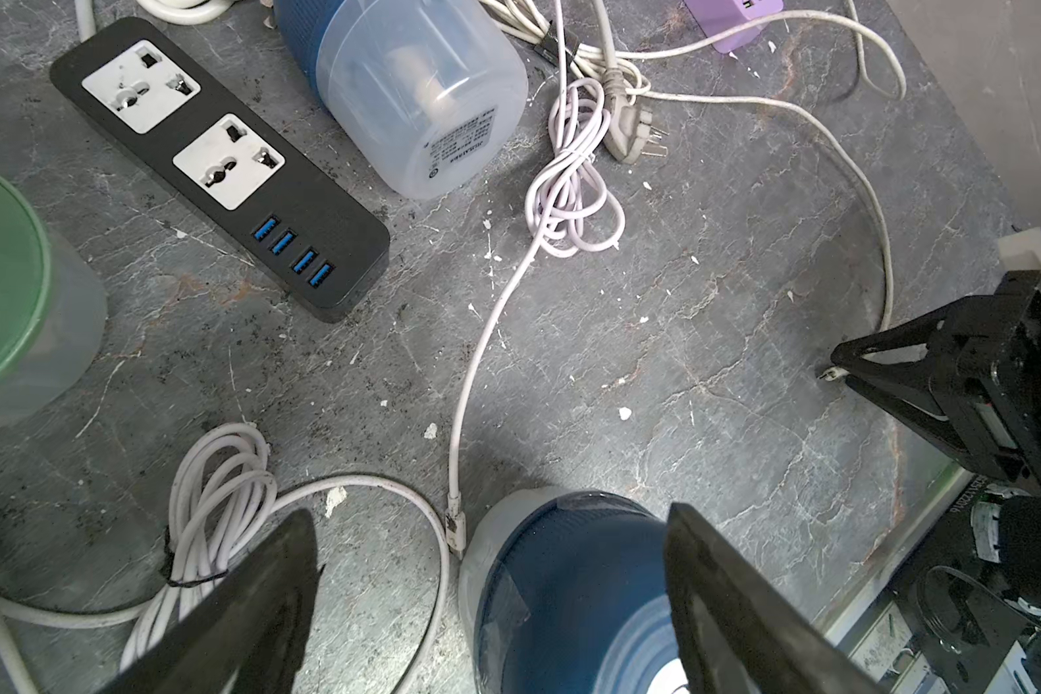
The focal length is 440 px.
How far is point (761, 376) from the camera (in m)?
0.285
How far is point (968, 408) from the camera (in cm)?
21.1
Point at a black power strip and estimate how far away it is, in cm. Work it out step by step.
Pixel: (131, 79)
Edges: (189, 201), (262, 119)
Size in the image = sqrt((262 - 189)**2 + (201 - 119)**2) = 110 px
Real size ~ 4.8 cm
Depth = focal length * real size / size in the image = 440 * 4.8 / 110 = 19.2 cm
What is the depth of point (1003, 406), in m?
0.199
